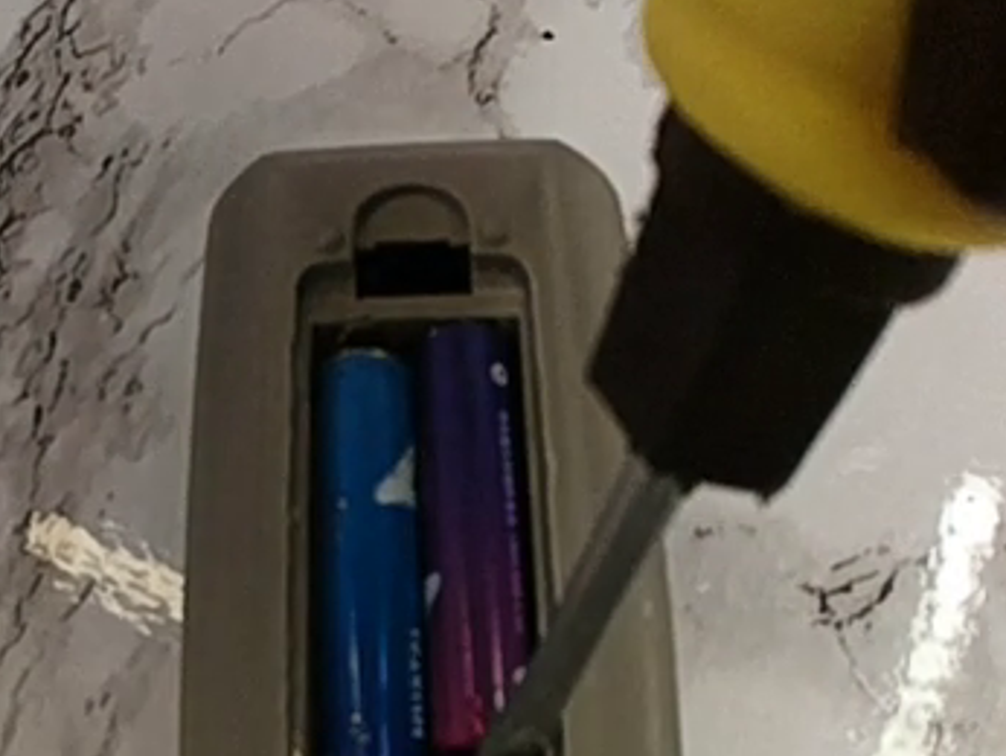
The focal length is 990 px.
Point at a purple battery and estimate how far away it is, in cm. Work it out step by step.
Position in the image: (472, 495)
Edges: (463, 323), (483, 733)
Span in pixels = √((483 - 463)² + (733 - 323)²) = 410 px
Real span ≈ 4.0 cm
Distance = focal length × real span / span in pixels = 990 × 4.0 / 410 = 9.7 cm
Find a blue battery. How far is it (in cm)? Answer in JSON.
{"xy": [367, 574], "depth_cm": 9.1}
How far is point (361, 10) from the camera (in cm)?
14.8
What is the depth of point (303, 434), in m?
0.096
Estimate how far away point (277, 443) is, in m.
0.094
